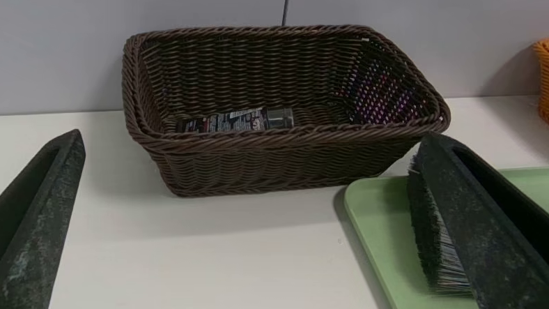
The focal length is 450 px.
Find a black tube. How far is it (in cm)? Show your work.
Position in the image: (235, 119)
Opposite edges: (178, 123), (293, 117)
Span in the image = √((293 − 178)² + (123 − 117)²) = 115 px
True span ≈ 13.9 cm
Depth = focal length × true span / span in the image = 450 × 13.9 / 115 = 54.4 cm
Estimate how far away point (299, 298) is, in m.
0.368
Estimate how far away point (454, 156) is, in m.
0.103
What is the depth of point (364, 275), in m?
0.388
